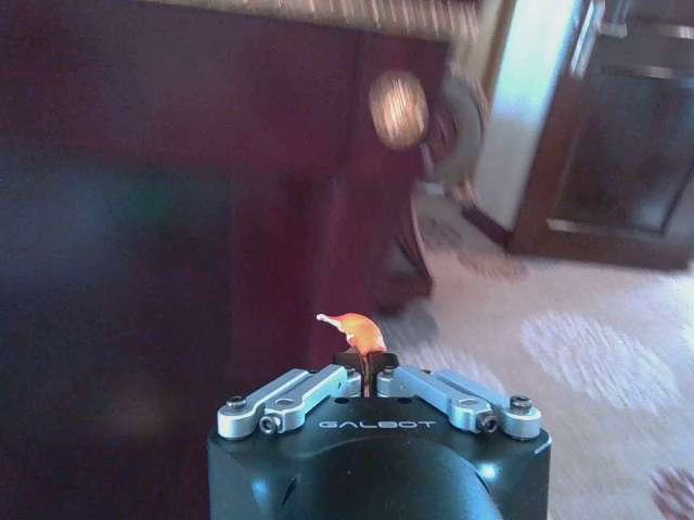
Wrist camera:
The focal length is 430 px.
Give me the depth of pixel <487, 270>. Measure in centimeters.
The depth is 177.6 cm.
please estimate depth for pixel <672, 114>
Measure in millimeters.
It's 1660 mm away.
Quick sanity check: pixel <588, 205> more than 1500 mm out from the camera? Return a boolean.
true
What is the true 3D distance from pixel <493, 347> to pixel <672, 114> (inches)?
49.0 in or so.
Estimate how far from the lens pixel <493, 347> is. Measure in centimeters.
Roughly 129.3 cm.
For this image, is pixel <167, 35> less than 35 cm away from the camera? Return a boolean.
true
